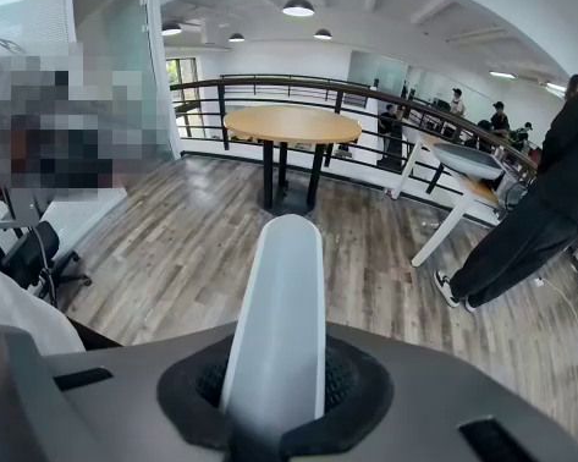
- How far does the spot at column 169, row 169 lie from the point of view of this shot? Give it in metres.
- approx. 2.04 m
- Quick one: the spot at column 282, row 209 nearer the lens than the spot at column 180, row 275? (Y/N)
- N
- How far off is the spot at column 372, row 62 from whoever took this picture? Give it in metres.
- approx. 4.74 m
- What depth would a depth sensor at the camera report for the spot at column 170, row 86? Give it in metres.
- approx. 1.72 m
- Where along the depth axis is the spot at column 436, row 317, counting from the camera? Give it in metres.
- approx. 1.01 m
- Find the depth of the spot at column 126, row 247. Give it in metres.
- approx. 1.20 m
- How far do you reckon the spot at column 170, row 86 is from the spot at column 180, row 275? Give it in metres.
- approx. 2.37 m
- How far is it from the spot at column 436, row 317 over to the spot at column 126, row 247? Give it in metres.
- approx. 2.37 m
